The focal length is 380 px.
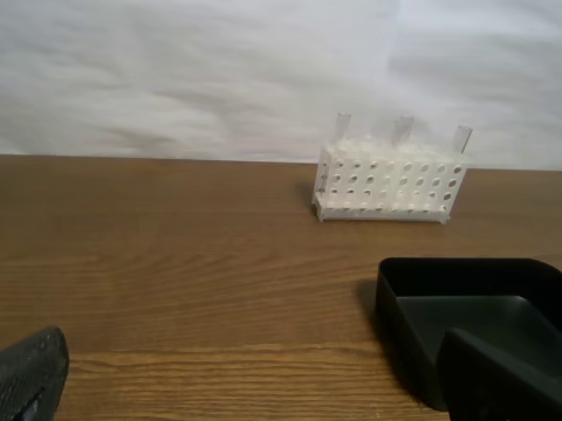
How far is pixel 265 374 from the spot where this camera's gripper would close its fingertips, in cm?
21.0

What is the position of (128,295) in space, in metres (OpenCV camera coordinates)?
(-0.141, 0.078, 0.337)

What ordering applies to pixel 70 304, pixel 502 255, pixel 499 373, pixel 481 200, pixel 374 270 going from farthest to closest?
pixel 481 200, pixel 502 255, pixel 374 270, pixel 70 304, pixel 499 373

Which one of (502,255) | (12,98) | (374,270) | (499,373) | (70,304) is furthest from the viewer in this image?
(12,98)

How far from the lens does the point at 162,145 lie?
1.971 feet

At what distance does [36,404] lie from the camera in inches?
3.22

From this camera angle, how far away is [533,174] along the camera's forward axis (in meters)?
0.731

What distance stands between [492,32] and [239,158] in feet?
1.426

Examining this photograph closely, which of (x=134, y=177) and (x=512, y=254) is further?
(x=134, y=177)

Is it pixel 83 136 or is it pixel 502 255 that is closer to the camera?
pixel 502 255

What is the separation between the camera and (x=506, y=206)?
1.960 ft

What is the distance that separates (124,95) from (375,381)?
0.501 meters

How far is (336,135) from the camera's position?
0.636 meters

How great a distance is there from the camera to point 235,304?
0.347 meters

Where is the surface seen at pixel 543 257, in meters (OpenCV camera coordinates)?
(0.317, 0.058, 0.483)

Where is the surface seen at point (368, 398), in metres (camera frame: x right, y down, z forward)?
(0.063, 0.138, 0.282)

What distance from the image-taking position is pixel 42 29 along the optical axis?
1.596 feet

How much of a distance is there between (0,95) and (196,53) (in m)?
0.292

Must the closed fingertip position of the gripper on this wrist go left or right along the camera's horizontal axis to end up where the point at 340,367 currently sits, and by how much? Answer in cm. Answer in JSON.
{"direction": "right", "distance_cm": 5.4}

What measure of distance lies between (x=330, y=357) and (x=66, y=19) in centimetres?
53.2

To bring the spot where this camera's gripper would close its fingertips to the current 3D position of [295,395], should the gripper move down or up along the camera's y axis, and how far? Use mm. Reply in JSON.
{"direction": "down", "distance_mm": 99}

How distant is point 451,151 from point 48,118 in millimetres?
577

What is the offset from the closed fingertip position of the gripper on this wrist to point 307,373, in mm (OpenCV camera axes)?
(28, 90, 197)

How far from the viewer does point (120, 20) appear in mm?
499

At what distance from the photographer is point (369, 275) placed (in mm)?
410

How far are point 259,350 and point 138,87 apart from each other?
43.0 centimetres

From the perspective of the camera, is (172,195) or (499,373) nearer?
(499,373)
